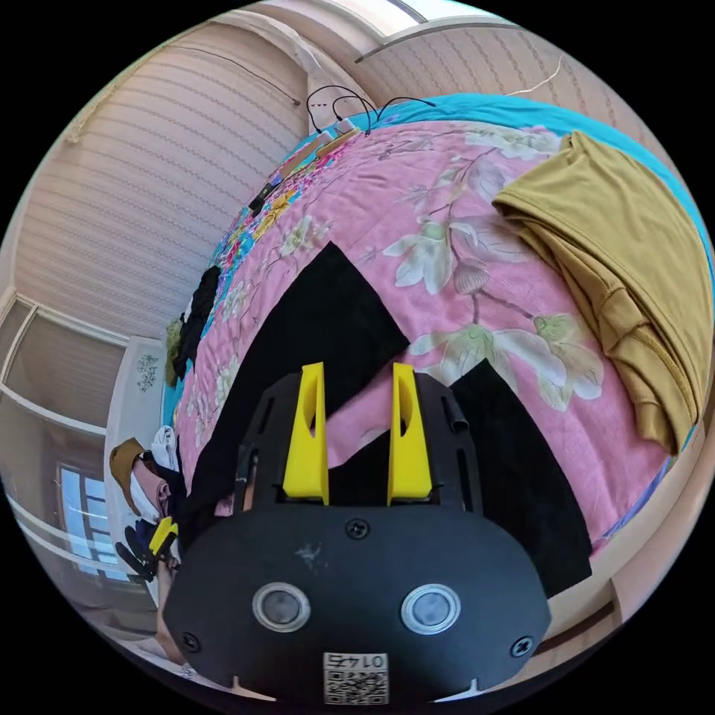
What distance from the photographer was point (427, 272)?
178 millimetres

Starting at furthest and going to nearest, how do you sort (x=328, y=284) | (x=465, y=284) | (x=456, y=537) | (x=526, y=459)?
(x=328, y=284) → (x=465, y=284) → (x=526, y=459) → (x=456, y=537)

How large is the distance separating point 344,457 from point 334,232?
0.32 m

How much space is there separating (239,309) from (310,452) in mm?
481

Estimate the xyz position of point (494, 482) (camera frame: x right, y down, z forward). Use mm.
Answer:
(86, 74, 104)

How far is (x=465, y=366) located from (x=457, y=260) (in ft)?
0.32

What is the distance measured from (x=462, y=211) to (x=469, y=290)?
93 mm

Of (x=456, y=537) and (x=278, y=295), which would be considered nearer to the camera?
(x=456, y=537)

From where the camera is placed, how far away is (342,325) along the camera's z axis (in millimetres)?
219

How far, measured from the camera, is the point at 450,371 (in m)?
0.14

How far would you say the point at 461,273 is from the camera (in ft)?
0.52

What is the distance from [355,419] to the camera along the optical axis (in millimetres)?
182

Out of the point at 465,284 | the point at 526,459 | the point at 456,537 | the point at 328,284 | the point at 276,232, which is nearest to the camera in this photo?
the point at 456,537

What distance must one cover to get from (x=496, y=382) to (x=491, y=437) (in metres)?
0.04

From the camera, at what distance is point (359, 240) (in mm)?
260

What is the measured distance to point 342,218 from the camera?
11.60 inches

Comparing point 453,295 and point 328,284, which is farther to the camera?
point 328,284

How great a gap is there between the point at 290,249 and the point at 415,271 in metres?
0.30

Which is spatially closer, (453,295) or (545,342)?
(545,342)

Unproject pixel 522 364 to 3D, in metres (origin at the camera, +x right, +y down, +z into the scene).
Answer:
(0.109, -0.001, 0.114)

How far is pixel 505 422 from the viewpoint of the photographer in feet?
0.36

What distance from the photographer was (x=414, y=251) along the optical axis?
0.627ft

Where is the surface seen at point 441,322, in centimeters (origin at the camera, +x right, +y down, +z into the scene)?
(6.7, -3.5, 16.0)
